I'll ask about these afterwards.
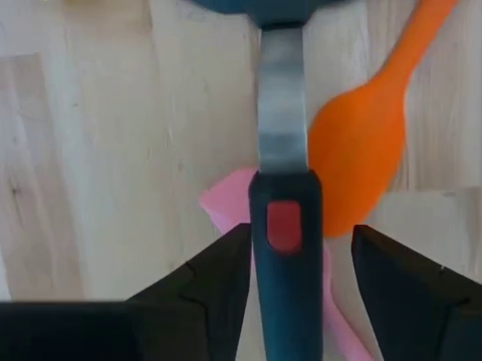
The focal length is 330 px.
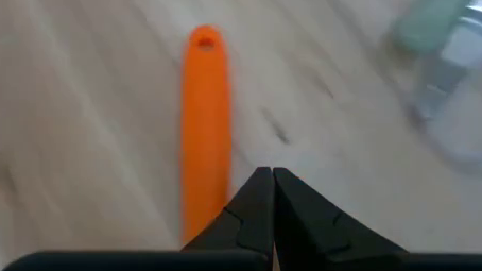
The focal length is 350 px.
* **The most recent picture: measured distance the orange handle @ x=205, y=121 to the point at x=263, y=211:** 50 mm
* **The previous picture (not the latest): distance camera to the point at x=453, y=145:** 124 mm
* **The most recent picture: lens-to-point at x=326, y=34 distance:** 144 mm
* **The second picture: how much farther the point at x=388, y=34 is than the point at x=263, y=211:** 74 mm
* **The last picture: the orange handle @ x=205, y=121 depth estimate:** 116 mm
